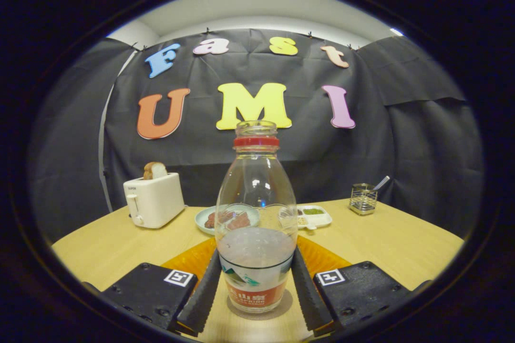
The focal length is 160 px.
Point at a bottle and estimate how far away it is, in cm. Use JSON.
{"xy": [256, 211], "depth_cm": 9.2}
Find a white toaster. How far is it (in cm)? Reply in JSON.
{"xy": [154, 198], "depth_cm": 35.7}
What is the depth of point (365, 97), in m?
0.728
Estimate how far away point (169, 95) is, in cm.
61.6
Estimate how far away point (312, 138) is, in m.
0.694
